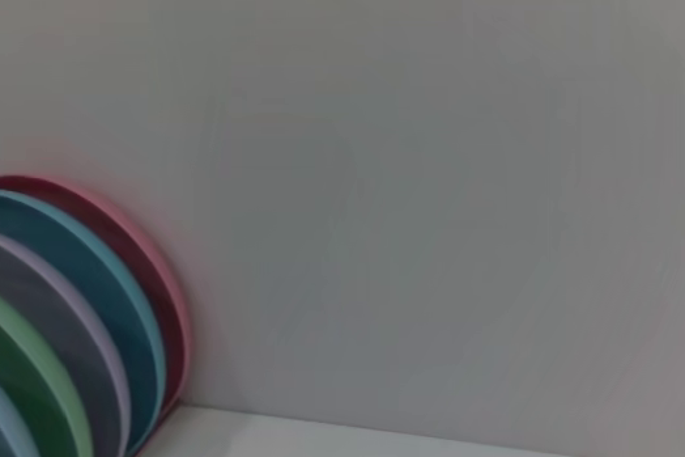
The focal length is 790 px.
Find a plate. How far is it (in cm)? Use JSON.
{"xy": [13, 273], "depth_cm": 42.9}
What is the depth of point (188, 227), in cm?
48.3
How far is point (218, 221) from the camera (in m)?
0.475
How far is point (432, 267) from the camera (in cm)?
44.7
